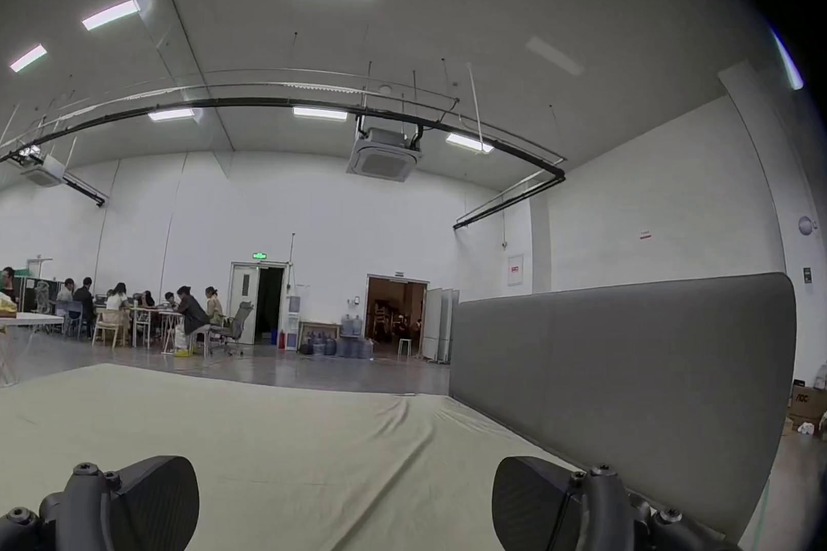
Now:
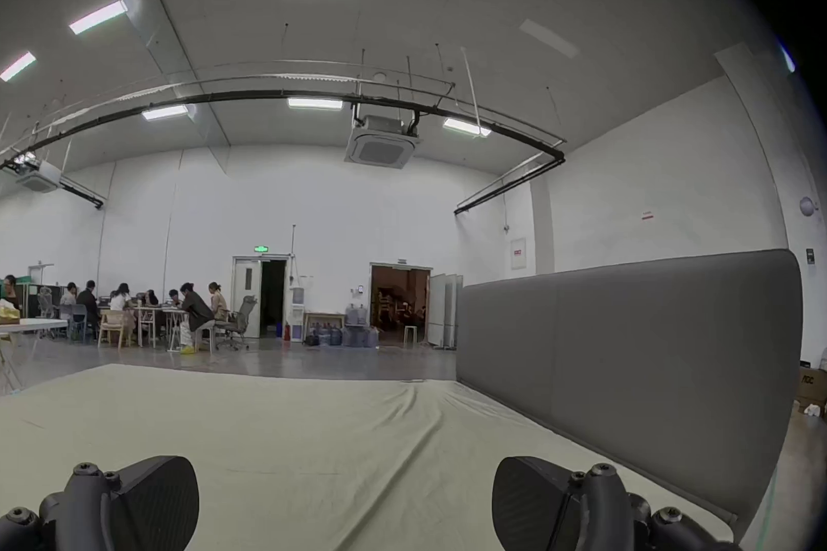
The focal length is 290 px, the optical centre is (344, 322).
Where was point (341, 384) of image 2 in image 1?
[334, 395]
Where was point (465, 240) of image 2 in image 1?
[463, 255]
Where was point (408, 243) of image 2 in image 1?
[405, 256]
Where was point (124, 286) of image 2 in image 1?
[121, 285]
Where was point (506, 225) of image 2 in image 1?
[504, 242]
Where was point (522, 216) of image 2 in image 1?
[521, 233]
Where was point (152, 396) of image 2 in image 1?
[145, 398]
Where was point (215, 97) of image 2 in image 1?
[222, 102]
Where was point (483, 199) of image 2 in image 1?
[482, 215]
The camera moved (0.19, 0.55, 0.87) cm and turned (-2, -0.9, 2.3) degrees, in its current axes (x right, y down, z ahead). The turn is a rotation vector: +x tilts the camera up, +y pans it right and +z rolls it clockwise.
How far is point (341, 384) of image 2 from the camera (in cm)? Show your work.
In image 1: (334, 395)
Lens distortion: small
Without the rotation = (334, 395) rotated by (2, 0.9, -2.3) degrees = (341, 385)
Disparity in y = 385 - 384 = 1 px, too small to triangulate
Depth by eye ≈ 132.4 cm
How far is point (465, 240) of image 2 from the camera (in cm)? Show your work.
In image 1: (463, 255)
Lens distortion: too large to triangulate
Depth by eye ≈ 745.0 cm
